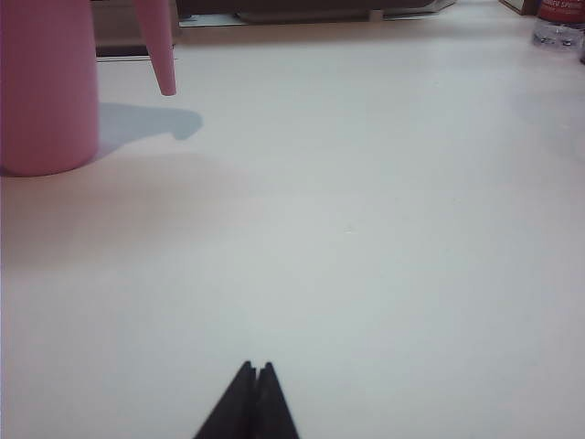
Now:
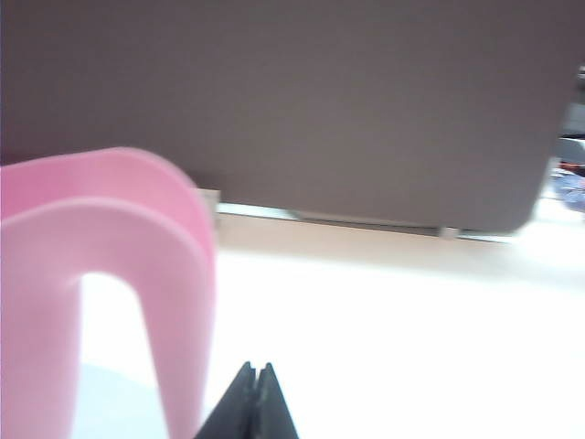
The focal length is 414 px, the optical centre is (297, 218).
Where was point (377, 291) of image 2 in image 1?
[312, 55]
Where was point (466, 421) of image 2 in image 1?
[364, 101]
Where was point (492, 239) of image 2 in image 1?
[417, 17]
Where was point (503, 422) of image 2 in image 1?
[390, 99]
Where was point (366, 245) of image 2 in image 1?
[308, 33]
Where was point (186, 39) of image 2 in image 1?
out of view
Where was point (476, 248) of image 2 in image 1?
[401, 25]
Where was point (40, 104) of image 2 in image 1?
out of view
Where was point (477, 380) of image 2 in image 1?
[378, 85]
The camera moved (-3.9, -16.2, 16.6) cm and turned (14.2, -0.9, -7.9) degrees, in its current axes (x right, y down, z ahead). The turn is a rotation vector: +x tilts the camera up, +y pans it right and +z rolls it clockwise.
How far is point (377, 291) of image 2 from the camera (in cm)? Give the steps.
In image 1: (312, 55)
Lens distortion: small
Without the rotation = (312, 55) rotated by (-14.2, 0.9, 7.9) degrees = (332, 168)
Parallax in y = 168 - 291 = -123 px
Pixels from centre = 168 - 218 = -50 px
Depth = (focal length * move down - pixels from centre * move ahead) / parallax = (414 * (-16.2) - (-50) * 16.6) / (-123) = (-6706.8 - (-830)) / (-123) = -5876.8 / (-123) = 47.8 cm
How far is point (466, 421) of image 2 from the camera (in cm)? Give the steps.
In image 1: (364, 101)
Lens distortion: small
Without the rotation = (364, 101) rotated by (-14.2, 0.9, 7.9) degrees = (376, 216)
Parallax in y = 216 - 421 = -205 px
Pixels from centre = 216 - 218 = -2 px
Depth = (focal length * move down - pixels from centre * move ahead) / parallax = (414 * (-16.2) - (-2) * 16.6) / (-205) = (-6706.8 - (-33.2)) / (-205) = -6673.6 / (-205) = 32.6 cm
